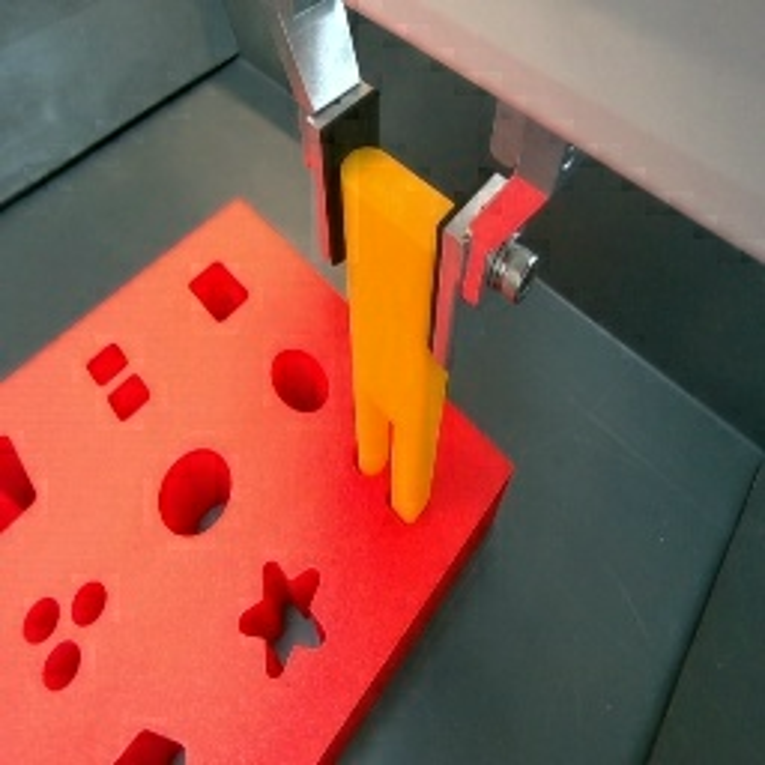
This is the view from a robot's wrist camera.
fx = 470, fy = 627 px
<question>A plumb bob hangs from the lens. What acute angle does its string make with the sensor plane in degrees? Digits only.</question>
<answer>56</answer>
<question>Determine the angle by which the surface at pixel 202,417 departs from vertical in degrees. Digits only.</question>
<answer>89</answer>
